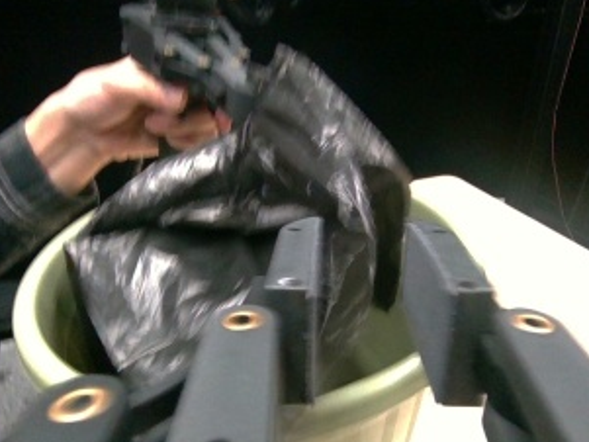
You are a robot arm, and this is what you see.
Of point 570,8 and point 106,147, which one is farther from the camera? Point 570,8
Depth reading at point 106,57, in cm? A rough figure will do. 109 cm
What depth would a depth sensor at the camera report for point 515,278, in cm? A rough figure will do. 50 cm
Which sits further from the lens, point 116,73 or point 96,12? Point 96,12
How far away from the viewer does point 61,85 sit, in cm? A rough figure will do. 108 cm
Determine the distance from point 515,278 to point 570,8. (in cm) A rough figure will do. 126 cm
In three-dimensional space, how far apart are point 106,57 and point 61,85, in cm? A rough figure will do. 13 cm
